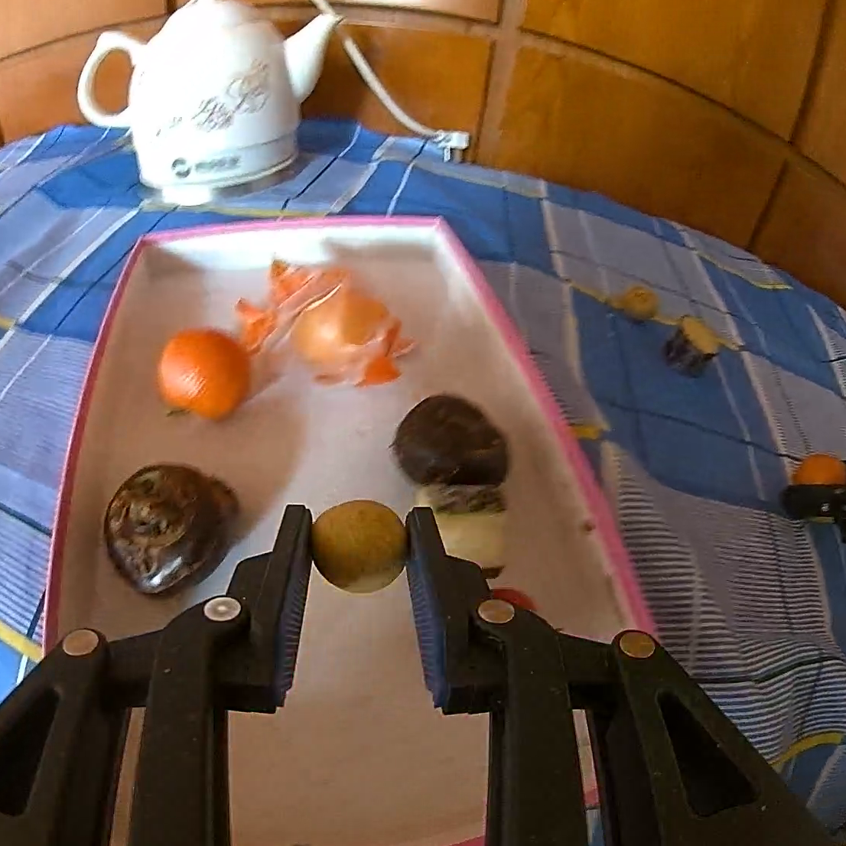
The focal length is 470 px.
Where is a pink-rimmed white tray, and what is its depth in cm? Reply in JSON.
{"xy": [284, 231], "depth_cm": 26.8}
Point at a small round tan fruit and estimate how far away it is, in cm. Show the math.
Position in the image: (360, 546)
Edges: (359, 499), (359, 593)
Size in the image = 593 - 499 = 94 px
Real size: about 2.3 cm
Distance from the camera = focal length * real size / size in the image = 470 * 2.3 / 94 = 11.5 cm
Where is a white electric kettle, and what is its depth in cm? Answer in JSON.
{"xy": [215, 93], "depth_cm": 28.6}
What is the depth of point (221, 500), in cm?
15.2
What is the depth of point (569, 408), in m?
0.205
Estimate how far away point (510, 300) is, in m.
0.276
